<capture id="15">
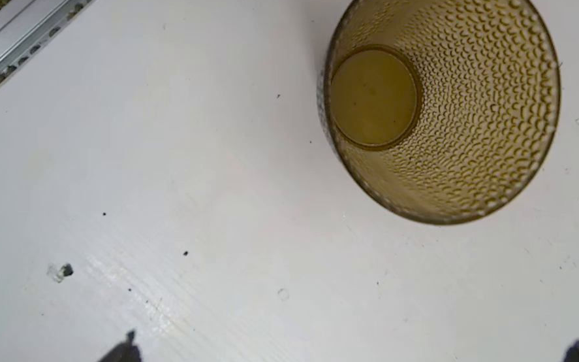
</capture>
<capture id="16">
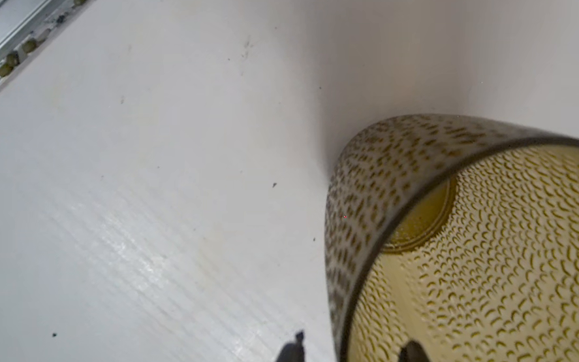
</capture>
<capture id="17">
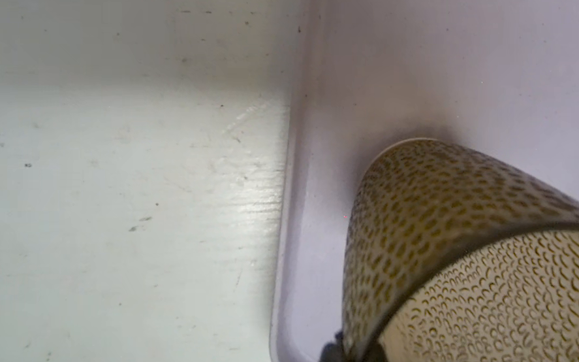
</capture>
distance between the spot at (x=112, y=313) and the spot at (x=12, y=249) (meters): 0.045
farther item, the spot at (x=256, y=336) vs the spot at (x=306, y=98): spot at (x=256, y=336)
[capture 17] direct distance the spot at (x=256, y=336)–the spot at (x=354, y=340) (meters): 0.126
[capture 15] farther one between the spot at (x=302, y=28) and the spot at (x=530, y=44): spot at (x=302, y=28)
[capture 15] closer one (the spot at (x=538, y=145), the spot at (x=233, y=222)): spot at (x=538, y=145)
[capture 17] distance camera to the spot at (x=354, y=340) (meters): 0.091
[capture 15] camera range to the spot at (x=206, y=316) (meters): 0.234
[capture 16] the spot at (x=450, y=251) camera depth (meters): 0.162
